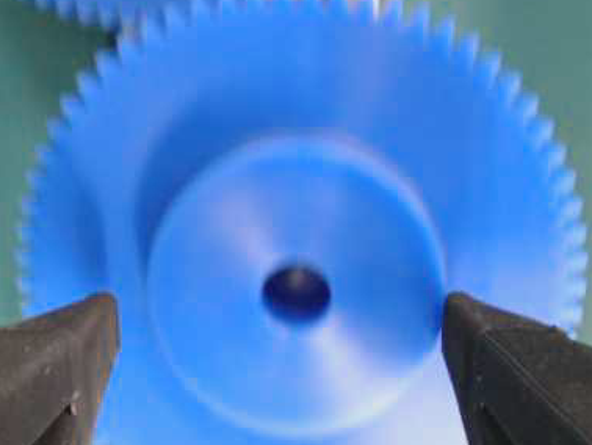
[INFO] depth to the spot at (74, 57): 253 millimetres.
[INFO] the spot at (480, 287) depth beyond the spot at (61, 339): 28 millimetres.
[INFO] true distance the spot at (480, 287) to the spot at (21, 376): 77 millimetres.
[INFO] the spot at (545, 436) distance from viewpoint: 105 millimetres.
